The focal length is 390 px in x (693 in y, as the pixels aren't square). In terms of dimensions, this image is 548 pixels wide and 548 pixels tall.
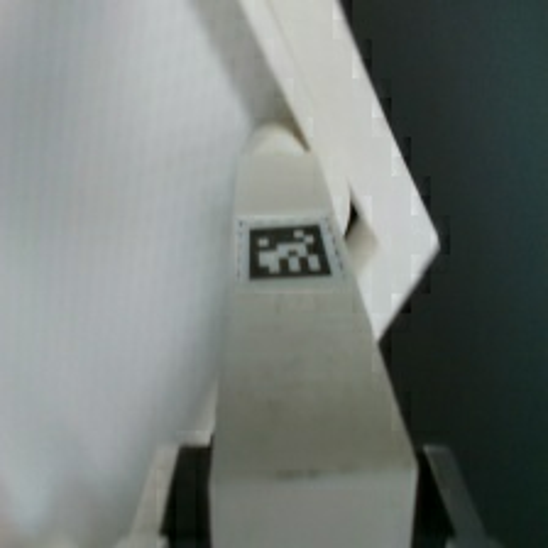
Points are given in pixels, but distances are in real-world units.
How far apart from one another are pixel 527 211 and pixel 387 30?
0.323 feet

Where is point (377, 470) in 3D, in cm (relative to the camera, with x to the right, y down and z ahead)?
(1.7, 1.9, 6.6)

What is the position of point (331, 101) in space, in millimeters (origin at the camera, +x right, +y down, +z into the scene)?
(22, -38, 157)

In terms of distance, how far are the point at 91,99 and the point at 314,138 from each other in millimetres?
98

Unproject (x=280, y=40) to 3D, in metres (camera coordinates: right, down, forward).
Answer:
(0.001, -0.050, 0.151)

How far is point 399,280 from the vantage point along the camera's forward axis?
174 millimetres

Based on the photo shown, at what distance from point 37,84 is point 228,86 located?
0.268 ft

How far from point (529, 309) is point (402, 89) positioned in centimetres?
10.8

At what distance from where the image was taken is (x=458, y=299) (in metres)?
0.21

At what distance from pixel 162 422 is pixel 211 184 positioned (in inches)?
2.90

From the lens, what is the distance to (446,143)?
19.7cm

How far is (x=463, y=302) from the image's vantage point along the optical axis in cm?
21.4

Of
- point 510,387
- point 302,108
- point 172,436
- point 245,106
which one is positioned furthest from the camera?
point 510,387

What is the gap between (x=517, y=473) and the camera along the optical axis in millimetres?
240

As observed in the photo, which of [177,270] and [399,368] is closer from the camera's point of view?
[177,270]

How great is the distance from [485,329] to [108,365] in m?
0.20

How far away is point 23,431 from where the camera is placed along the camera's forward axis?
0.626 feet

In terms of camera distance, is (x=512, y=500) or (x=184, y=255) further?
(x=512, y=500)

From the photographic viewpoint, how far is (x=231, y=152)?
0.18 meters

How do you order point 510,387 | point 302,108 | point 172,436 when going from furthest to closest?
point 510,387 → point 172,436 → point 302,108

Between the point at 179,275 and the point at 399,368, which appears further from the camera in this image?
the point at 399,368

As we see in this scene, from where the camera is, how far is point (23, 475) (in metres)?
0.20

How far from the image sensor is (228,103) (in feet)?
0.58
